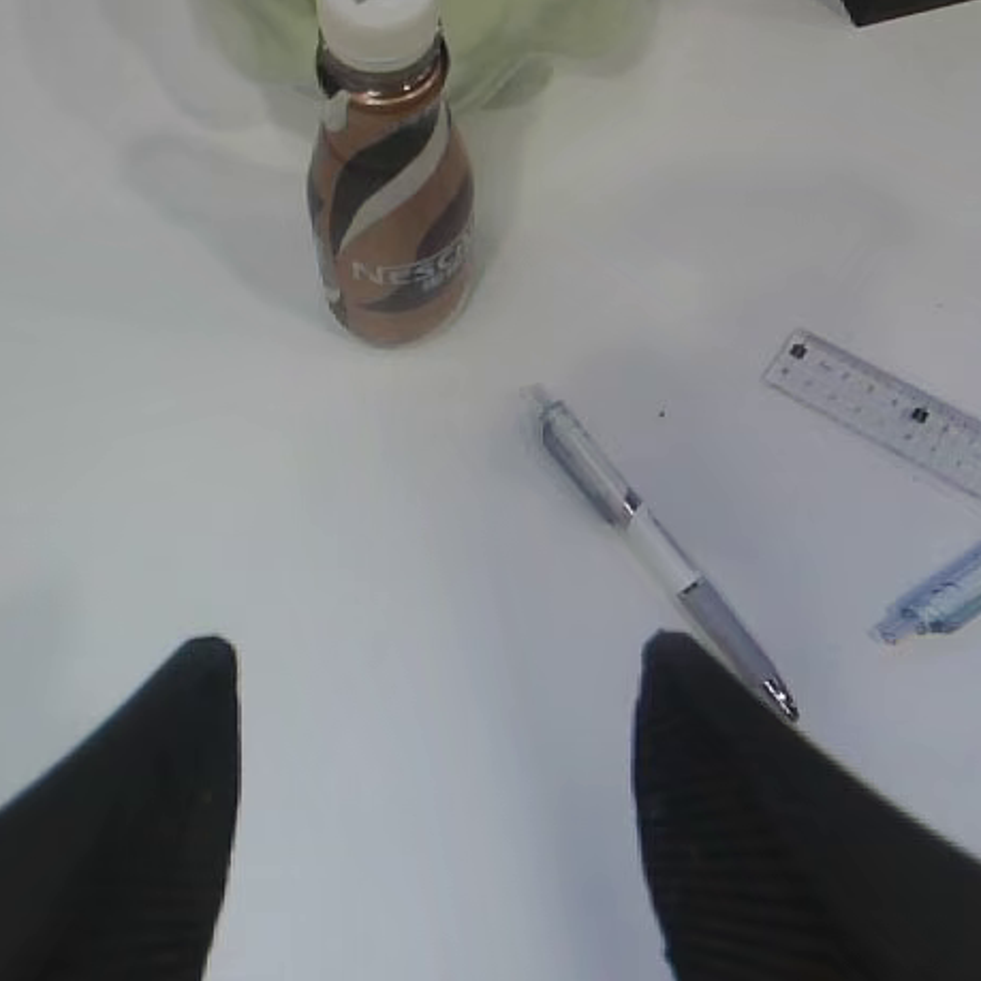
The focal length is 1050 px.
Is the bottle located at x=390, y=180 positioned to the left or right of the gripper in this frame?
left
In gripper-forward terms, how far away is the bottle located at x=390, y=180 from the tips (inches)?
8.9
